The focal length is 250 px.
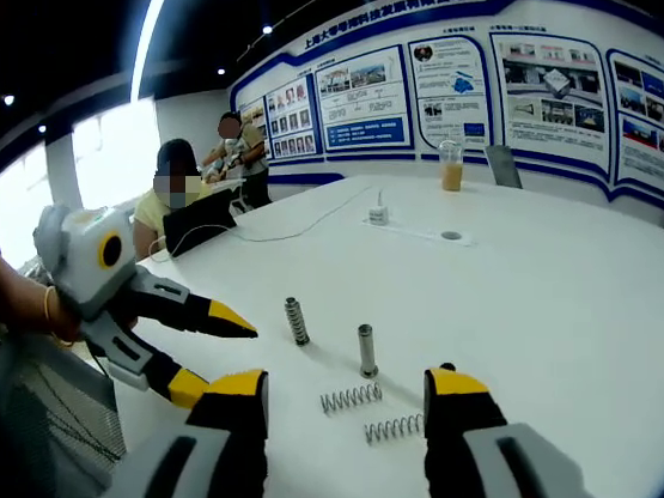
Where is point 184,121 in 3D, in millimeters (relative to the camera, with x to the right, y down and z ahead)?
(-2737, -2337, 3624)

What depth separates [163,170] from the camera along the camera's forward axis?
703 millimetres

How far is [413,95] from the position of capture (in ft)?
6.204

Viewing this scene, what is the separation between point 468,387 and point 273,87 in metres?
3.975

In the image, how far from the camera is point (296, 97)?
289.3 centimetres

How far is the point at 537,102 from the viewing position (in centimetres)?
115.6

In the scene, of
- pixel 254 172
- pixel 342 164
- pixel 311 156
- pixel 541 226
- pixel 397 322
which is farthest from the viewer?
pixel 311 156

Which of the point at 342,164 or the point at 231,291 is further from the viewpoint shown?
the point at 342,164

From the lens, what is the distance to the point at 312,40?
2.280 metres

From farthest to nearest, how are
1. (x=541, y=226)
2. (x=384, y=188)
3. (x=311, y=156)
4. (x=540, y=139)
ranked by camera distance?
(x=311, y=156) > (x=540, y=139) > (x=384, y=188) > (x=541, y=226)

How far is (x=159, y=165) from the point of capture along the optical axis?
71.7 centimetres

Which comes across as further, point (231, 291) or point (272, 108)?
point (272, 108)

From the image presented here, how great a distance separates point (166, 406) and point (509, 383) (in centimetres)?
33.7

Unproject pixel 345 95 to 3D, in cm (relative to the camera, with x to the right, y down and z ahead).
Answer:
(12.0, -168.6, 239.1)

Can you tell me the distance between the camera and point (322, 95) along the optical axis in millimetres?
2586

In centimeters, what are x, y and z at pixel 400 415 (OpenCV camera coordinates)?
(5.3, 13.5, 16.6)

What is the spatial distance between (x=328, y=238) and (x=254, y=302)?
0.752 feet

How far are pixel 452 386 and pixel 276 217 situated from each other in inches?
28.04

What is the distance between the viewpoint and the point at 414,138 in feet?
6.895

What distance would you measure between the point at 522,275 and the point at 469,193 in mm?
523

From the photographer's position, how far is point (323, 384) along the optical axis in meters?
0.209

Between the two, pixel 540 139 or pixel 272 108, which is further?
pixel 272 108

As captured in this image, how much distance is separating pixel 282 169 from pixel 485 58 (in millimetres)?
3142
